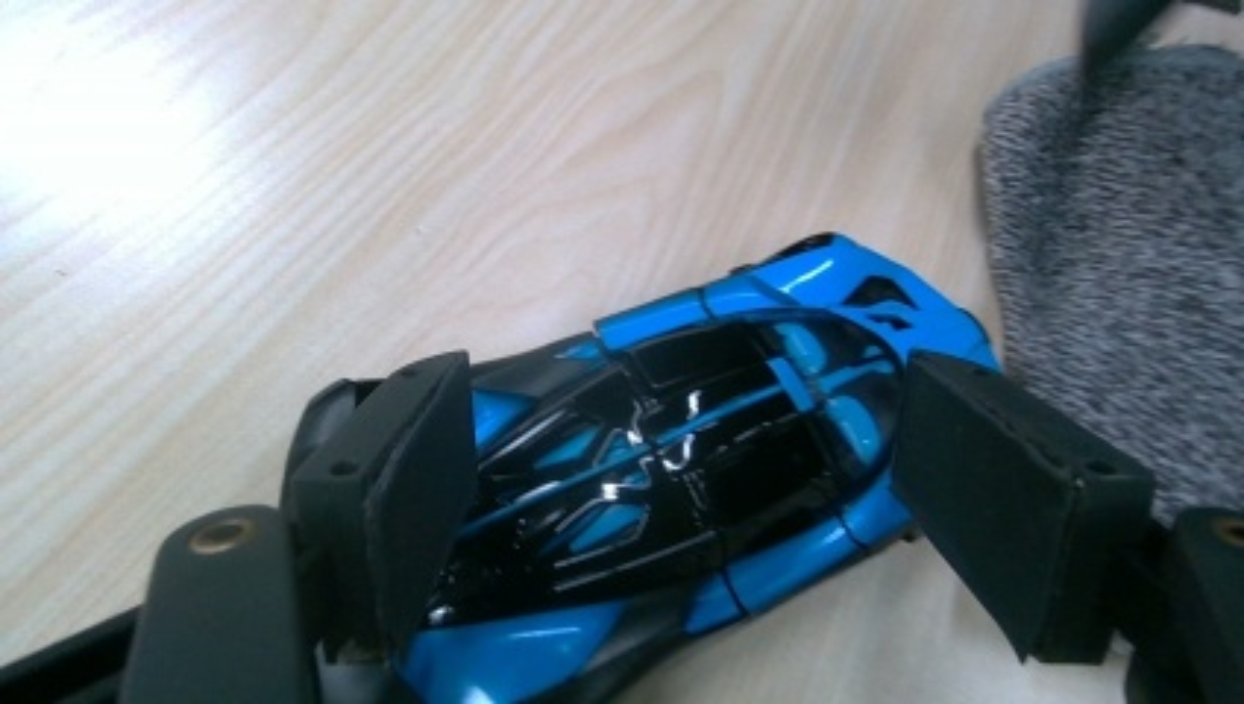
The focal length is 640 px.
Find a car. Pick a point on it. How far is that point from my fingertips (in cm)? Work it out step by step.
Where the fingertips would meet: at (676, 394), depth ≈ 11.4 cm
Car: at (685, 432), depth ≈ 11.5 cm
Forward = object depth - fingertip depth = 11.5 - 11.4 = 0.1 cm
Right of the fingertips ≈ 0.2 cm
Down from the fingertips ≈ 0.7 cm
Distance = √(forward² + right² + down²) = √(0.1² + 0.2² + 0.7²) = 0.7 cm
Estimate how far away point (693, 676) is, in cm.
12.6
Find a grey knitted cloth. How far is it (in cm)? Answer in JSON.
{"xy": [1113, 159], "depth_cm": 16.4}
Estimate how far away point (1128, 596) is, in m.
0.065
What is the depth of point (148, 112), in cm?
18.4
